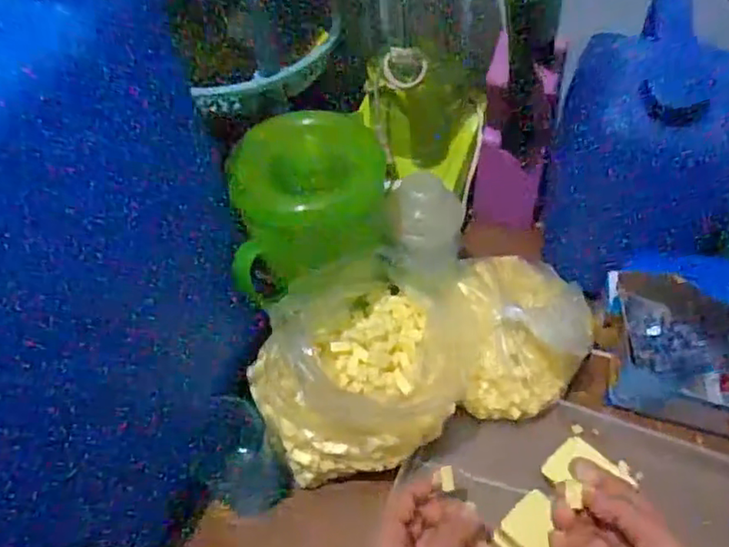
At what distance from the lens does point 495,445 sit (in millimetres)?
536

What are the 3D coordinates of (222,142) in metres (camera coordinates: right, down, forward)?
(-0.129, -0.120, 0.573)

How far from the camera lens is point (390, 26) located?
0.61 m

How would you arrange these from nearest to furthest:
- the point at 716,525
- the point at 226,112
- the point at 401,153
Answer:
the point at 716,525 → the point at 226,112 → the point at 401,153

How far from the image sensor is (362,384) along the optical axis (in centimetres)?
48.0

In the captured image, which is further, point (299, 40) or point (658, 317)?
point (299, 40)

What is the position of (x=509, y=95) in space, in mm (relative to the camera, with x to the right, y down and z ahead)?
(149, -182, 609)

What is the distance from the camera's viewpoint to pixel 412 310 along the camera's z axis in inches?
22.17

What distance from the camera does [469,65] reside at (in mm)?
625

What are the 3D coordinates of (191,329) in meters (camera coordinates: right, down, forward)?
(-0.138, 0.045, 0.506)

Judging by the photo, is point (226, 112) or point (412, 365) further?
point (226, 112)

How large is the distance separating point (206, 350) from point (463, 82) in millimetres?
372

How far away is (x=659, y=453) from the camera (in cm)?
49.3

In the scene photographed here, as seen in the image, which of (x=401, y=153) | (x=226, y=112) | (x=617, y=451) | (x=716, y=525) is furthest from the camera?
(x=401, y=153)

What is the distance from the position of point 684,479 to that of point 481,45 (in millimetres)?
451

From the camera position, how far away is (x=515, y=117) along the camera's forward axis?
613 mm

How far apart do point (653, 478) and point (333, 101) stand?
0.46m

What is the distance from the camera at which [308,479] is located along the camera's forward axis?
0.51 m

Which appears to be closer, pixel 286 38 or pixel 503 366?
pixel 503 366

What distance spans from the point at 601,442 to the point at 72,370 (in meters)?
0.42

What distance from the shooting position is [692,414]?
49.1cm

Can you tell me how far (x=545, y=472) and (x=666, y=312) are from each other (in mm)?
170

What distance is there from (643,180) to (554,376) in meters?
0.22
